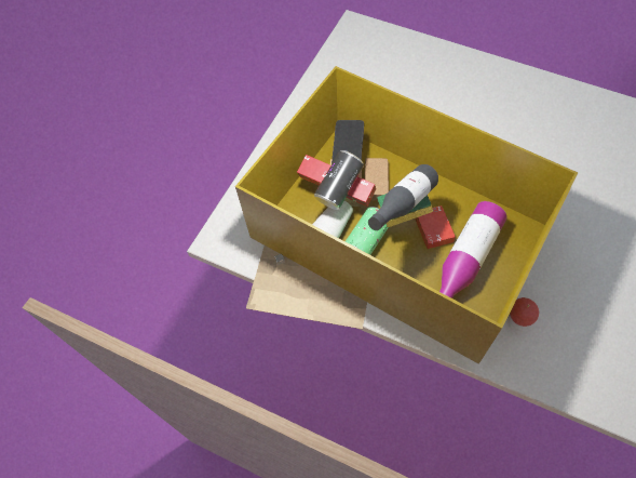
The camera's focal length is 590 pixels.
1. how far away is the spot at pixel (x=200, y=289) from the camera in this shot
Maybe 226 centimeters.
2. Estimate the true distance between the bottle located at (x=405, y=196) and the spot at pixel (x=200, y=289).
It comes to 127 centimeters.
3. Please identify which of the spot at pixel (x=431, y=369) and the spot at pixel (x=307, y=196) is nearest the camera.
The spot at pixel (x=307, y=196) is closest.
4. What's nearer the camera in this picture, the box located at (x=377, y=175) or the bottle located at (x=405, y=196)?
The bottle is nearer the lens.
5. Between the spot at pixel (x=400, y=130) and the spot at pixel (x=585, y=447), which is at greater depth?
Farther: the spot at pixel (x=585, y=447)
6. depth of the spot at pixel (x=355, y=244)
Approximately 132 centimeters.
